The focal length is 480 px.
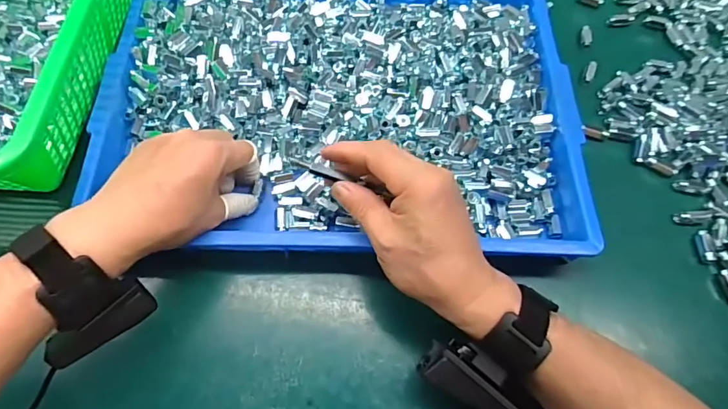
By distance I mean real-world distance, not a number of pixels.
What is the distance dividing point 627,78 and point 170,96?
0.463 metres

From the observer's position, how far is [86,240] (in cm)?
29.0

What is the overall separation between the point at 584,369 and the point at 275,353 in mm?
220

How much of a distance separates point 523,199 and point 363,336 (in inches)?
7.37

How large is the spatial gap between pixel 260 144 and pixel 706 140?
0.430 metres

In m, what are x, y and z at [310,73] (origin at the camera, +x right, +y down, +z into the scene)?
(-0.052, -0.127, 0.457)

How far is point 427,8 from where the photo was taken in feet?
1.596

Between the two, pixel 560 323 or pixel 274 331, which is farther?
pixel 274 331

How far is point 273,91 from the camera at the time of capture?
18.02 inches

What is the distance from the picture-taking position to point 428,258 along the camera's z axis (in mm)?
317

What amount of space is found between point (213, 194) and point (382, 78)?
0.651 ft

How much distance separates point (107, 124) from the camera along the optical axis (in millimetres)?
406

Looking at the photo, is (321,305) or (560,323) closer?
(560,323)

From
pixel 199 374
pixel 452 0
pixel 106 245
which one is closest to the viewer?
pixel 106 245

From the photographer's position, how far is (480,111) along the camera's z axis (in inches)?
17.61

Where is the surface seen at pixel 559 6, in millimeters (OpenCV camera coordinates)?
(229, -235, 565)

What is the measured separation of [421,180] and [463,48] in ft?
0.666

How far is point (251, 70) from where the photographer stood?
1.487 feet

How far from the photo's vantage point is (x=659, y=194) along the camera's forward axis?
46.0cm

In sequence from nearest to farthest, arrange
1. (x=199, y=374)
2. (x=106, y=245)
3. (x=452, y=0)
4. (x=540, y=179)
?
(x=106, y=245) < (x=199, y=374) < (x=540, y=179) < (x=452, y=0)

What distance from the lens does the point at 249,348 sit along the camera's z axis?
38.5cm

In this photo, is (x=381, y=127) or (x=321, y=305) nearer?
(x=321, y=305)

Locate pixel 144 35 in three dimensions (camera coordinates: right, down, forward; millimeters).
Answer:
(-214, -165, 450)
